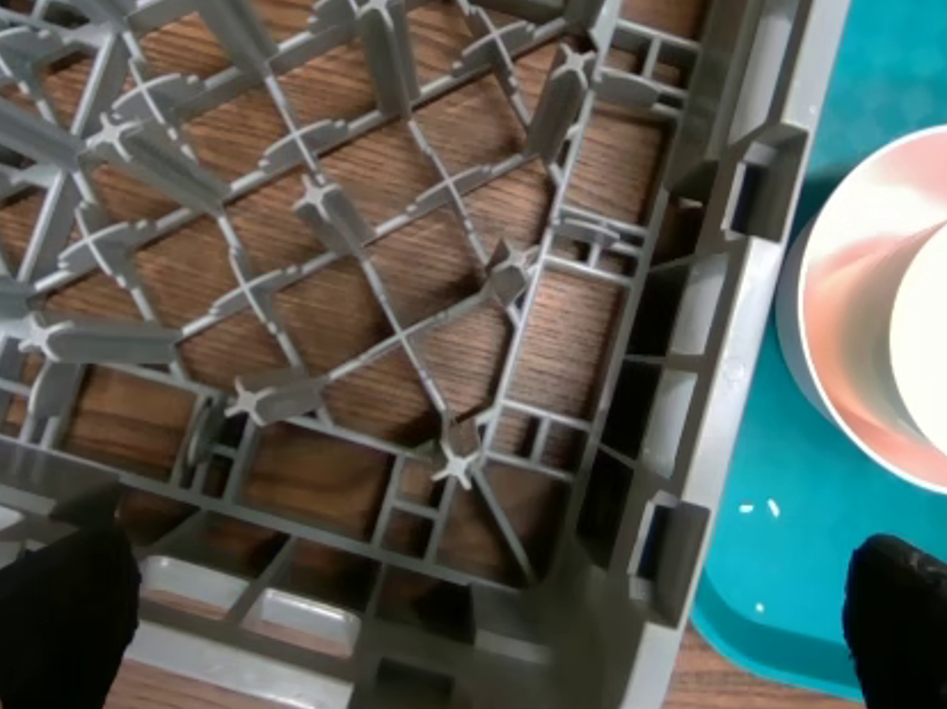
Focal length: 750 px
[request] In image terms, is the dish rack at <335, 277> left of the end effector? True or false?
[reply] true
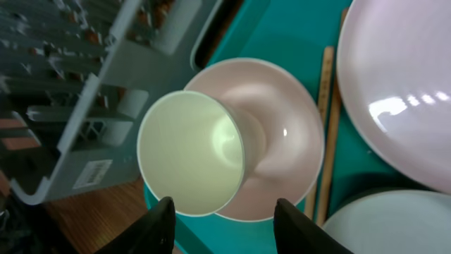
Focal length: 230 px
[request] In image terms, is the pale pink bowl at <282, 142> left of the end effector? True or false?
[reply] false
